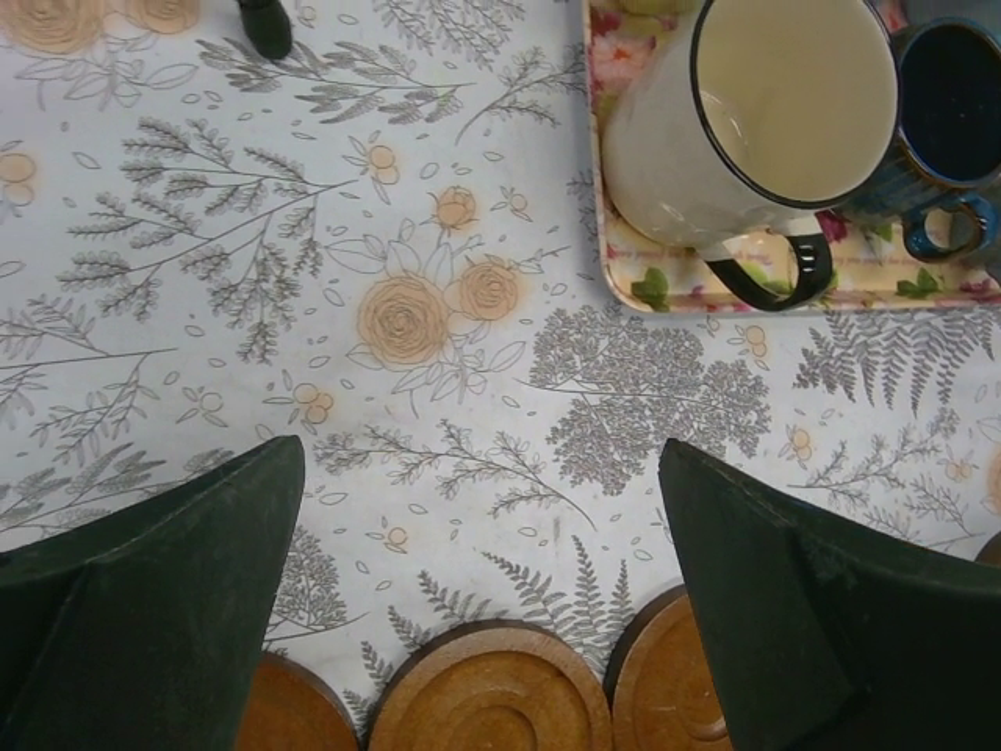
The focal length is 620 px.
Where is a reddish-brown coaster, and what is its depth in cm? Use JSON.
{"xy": [498, 684], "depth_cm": 26.4}
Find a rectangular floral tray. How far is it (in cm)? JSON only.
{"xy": [878, 273], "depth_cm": 32.9}
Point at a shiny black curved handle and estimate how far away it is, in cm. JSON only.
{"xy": [810, 249], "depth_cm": 22.6}
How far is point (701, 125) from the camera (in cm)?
20.5
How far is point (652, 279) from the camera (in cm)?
29.5
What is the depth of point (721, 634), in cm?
11.2
